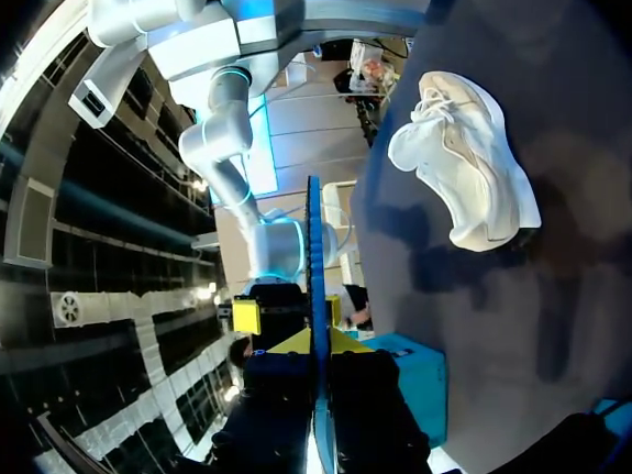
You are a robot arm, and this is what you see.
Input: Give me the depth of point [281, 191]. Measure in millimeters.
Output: 2328 millimeters
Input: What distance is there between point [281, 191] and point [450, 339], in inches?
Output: 84 inches
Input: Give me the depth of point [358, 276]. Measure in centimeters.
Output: 184 centimeters
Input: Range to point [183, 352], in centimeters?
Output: 445 centimeters
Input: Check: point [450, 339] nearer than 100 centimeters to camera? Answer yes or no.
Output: Yes
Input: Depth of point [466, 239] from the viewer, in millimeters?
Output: 203 millimeters
